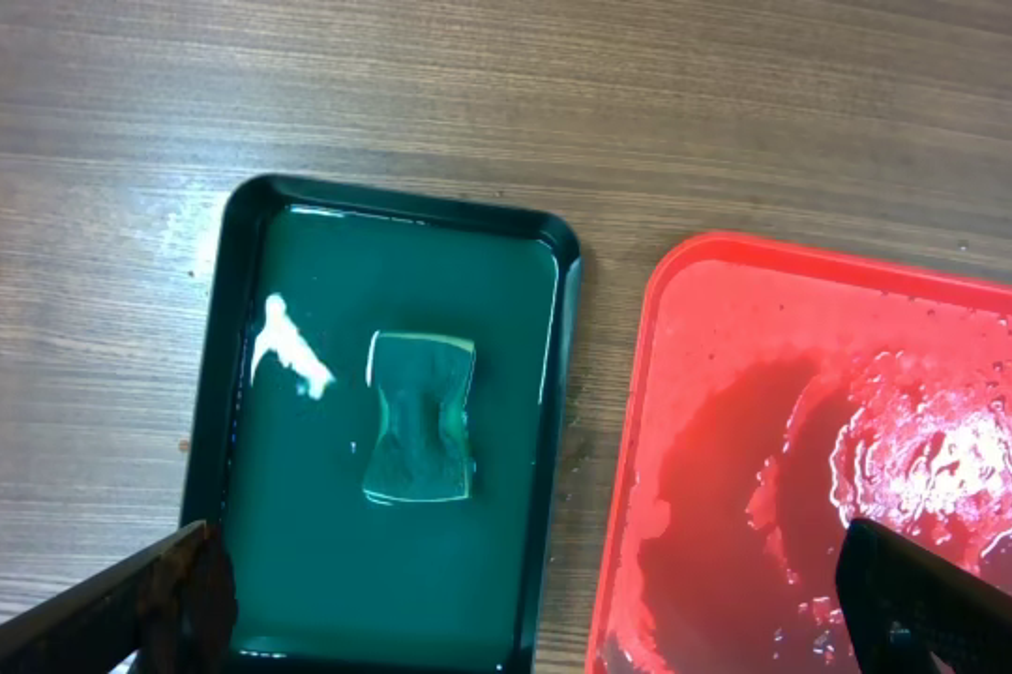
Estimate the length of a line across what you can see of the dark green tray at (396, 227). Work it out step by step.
Real size: about 19.2 cm
Opposite edges: (195, 416), (556, 460)
Size in the image = sqrt((556 - 195)^2 + (460 - 416)^2) = 364 px
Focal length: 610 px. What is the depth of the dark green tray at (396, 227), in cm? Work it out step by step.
Distance from the camera = focal length * real size / size in the image = 610 * 19.2 / 364 = 32.2 cm
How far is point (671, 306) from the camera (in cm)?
36.6
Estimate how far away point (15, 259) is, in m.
0.338
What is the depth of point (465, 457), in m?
0.350
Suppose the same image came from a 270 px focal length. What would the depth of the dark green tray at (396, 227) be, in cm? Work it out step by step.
Distance from the camera = focal length * real size / size in the image = 270 * 19.2 / 364 = 14.2 cm
